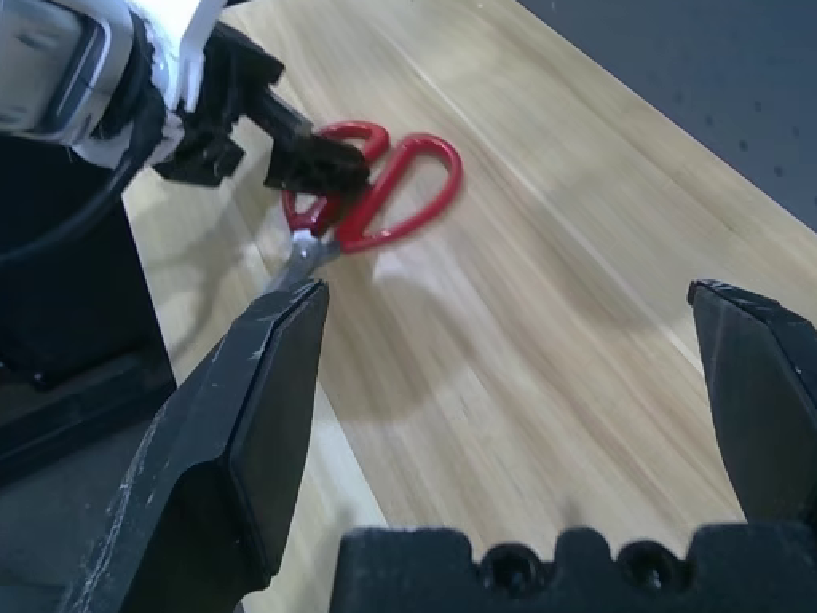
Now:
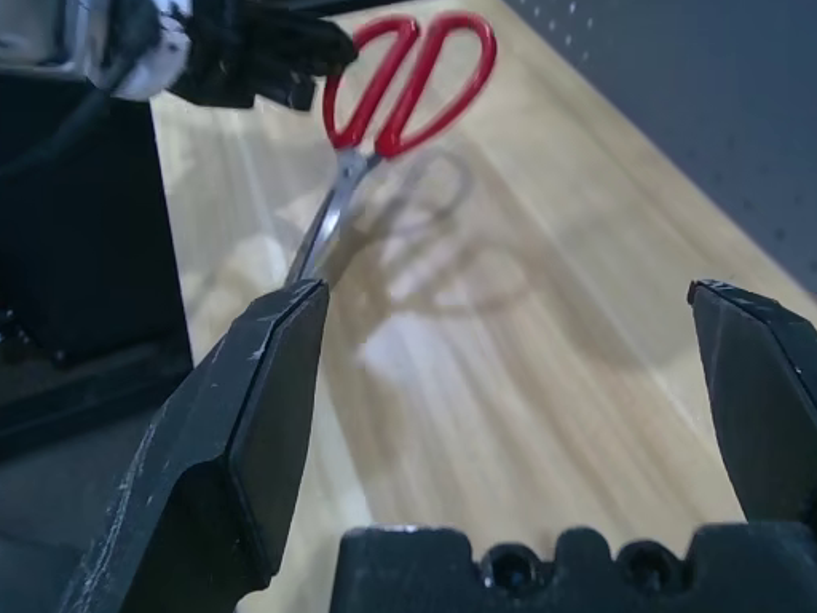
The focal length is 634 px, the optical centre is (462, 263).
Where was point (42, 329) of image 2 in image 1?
[15, 351]
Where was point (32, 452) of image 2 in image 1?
[21, 478]
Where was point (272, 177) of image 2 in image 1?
hidden
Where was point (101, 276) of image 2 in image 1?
[70, 291]
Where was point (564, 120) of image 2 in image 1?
[538, 75]
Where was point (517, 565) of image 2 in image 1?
on the gripper
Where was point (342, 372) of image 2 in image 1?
[335, 365]
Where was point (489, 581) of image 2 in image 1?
on the gripper
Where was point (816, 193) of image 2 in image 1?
[816, 124]
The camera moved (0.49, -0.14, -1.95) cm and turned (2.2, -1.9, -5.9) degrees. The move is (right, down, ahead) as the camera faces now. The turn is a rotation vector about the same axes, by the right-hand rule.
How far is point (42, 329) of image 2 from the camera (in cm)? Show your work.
Same point in image 1: (15, 351)
Lens distortion: small
Corrected for the turn = (15, 351) rotated by (-2.2, 1.9, 5.9) degrees = (36, 329)
Disparity in x = 36 - 42 = -6 px, too small to triangulate
Depth ~ 88.4 cm
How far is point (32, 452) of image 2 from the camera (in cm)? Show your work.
Same point in image 1: (21, 478)
Lens distortion: small
Corrected for the turn = (21, 478) rotated by (-2.2, 1.9, 5.9) degrees = (26, 455)
Disparity in x = 26 - 32 = -6 px, too small to triangulate
Depth ~ 85.7 cm
